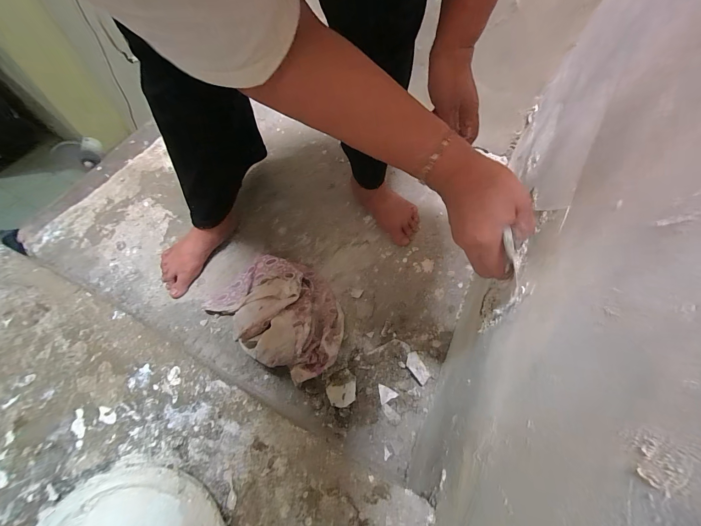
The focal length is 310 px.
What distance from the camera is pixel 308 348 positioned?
539 mm

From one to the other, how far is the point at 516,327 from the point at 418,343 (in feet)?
1.029

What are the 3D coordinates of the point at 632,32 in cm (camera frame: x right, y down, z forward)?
(31.7, -25.9, 34.3)

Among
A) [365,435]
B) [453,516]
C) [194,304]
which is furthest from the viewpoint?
[194,304]

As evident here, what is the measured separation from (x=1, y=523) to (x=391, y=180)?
78.0cm

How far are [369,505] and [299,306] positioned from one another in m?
0.327

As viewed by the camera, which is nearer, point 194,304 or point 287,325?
point 287,325

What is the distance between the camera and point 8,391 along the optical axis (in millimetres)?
316

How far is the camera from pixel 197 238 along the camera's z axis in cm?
65.7

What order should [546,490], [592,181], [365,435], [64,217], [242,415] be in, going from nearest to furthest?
[546,490], [592,181], [242,415], [365,435], [64,217]

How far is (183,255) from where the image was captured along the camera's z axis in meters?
0.647

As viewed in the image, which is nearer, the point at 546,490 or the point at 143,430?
the point at 546,490

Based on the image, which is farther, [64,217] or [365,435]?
[64,217]

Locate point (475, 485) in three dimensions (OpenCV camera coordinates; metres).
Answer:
(0.090, 0.161, 0.220)

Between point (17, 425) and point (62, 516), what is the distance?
10.9cm

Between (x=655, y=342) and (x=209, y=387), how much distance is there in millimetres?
353

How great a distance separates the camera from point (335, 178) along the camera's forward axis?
788 millimetres

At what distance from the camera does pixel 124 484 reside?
275 millimetres

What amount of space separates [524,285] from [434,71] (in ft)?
0.894

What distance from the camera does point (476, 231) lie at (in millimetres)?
293

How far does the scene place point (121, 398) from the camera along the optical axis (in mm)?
316

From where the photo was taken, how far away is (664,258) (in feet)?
0.481

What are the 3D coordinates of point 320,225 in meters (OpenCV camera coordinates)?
(-0.071, -0.088, 0.724)
